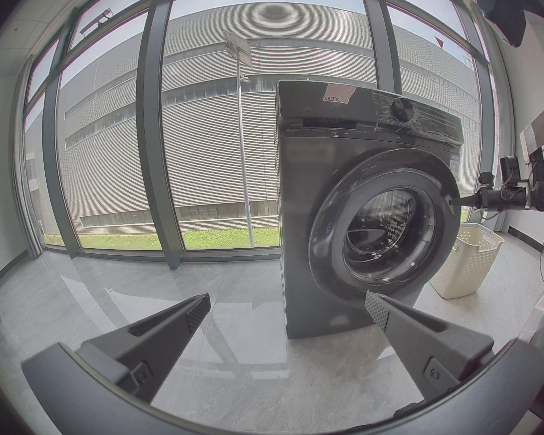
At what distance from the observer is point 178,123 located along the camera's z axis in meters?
0.862

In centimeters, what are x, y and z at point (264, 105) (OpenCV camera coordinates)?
(-5.3, -64.4, 83.9)

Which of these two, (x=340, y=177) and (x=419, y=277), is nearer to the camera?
(x=340, y=177)

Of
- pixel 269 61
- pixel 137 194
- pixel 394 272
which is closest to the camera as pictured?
pixel 394 272

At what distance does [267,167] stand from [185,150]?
1.711 ft

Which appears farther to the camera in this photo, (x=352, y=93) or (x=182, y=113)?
(x=182, y=113)

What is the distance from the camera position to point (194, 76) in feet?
2.492

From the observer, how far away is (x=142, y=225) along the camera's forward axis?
1.099 meters

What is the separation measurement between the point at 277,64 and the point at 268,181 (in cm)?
71.6

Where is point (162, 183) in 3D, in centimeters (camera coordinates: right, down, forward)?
(-68.8, -21.0, 92.6)

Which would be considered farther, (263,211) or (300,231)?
(263,211)

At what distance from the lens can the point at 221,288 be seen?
884 millimetres

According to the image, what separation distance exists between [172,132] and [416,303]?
1.677 metres

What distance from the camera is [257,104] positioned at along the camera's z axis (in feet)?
2.748

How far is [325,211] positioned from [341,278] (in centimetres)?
20.6

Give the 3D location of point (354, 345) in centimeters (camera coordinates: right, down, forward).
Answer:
(31.4, 50.7, 50.5)

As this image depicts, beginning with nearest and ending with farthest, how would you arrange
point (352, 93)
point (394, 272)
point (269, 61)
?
point (352, 93) → point (394, 272) → point (269, 61)

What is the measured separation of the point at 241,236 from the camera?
1.135m

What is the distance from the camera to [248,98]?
2.704 ft

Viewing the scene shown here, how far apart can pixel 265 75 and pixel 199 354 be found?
1.401 metres

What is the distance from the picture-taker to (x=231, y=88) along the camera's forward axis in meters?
0.800

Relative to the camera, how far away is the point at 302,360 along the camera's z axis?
488 mm

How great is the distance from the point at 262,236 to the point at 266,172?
0.428 metres
